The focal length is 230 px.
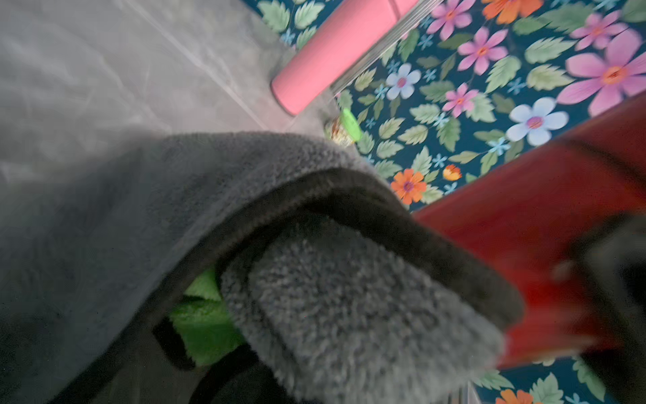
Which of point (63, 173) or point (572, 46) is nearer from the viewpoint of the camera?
point (63, 173)

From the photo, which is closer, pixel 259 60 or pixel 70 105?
pixel 70 105

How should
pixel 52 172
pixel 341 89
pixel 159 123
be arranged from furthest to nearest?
pixel 341 89, pixel 159 123, pixel 52 172

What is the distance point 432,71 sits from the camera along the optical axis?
1.898 ft

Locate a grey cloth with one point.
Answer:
(350, 297)

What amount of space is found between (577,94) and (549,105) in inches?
1.55

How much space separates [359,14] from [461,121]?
397 mm

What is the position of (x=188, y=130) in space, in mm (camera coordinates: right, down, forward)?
(-109, -60, 199)

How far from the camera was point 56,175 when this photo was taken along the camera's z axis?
0.393 feet

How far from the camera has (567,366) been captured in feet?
1.415

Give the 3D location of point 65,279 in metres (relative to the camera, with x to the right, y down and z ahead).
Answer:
(-0.117, 0.034, 0.107)

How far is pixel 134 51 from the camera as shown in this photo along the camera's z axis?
190 millimetres

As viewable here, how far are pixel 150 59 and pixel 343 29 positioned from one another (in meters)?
0.228

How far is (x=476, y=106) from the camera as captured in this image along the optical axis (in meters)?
0.526

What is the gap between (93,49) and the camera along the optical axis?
0.164m

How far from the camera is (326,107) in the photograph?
540 mm

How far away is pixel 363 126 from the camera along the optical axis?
68.2 centimetres

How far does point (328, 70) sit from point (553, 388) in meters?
0.702
